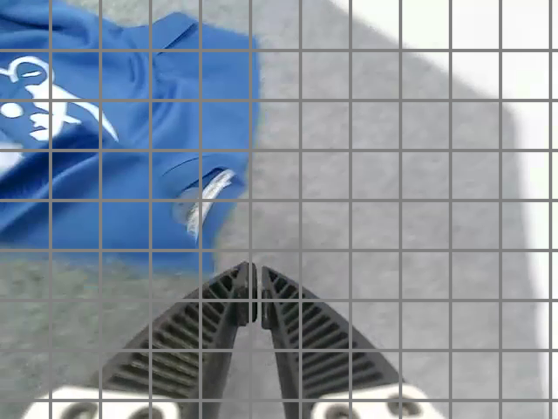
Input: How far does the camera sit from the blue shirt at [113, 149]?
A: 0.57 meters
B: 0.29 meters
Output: B
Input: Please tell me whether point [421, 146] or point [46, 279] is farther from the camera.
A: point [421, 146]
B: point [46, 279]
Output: A
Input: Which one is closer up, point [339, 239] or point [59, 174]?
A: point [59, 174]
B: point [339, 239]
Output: A
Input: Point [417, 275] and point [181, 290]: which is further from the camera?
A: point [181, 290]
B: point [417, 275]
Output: B
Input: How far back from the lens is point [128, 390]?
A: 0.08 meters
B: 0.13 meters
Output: A
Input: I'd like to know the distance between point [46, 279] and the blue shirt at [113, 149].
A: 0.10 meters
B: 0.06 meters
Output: A
